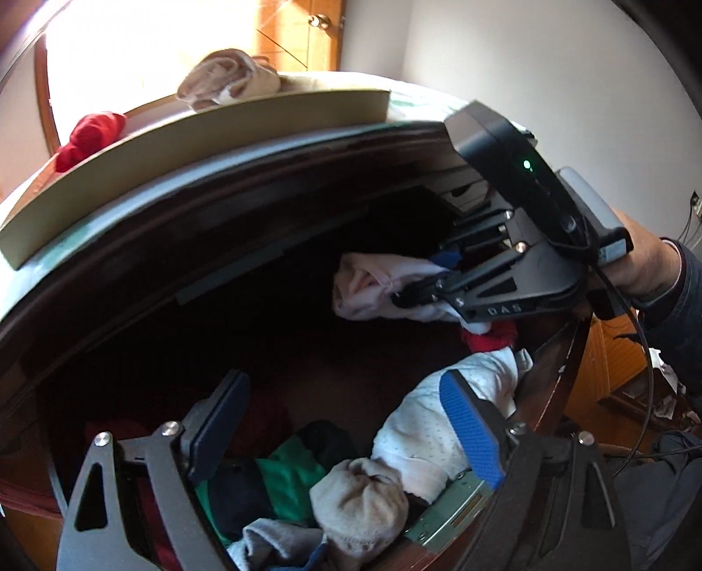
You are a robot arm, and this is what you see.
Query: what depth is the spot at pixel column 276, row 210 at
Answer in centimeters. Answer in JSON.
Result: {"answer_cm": 14.2}
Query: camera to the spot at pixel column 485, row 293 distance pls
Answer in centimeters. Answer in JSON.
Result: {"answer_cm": 13.6}
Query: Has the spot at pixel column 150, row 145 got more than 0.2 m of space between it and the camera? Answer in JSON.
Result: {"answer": false}
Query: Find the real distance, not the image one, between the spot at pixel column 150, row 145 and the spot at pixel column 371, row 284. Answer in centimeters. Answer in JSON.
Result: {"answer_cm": 16.3}
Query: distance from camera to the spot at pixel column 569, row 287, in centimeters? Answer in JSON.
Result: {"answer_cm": 9.4}
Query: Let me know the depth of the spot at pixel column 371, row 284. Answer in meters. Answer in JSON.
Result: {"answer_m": 0.183}
